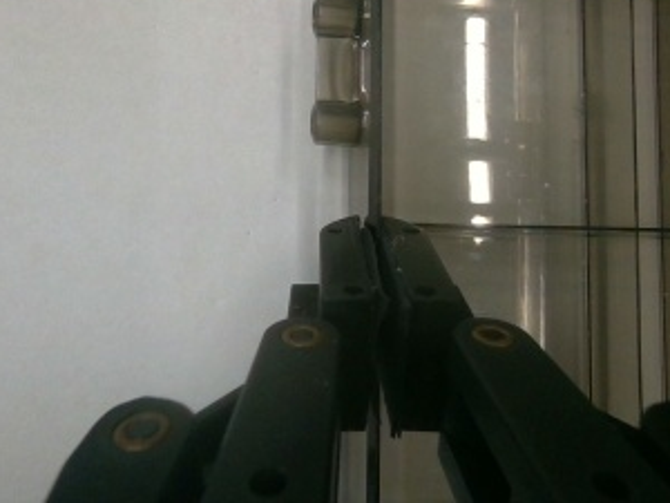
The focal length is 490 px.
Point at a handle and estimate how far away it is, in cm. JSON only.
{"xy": [340, 72], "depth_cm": 11.0}
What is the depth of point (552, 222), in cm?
13.2
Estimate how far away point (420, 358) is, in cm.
7.3
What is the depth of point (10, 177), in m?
0.12
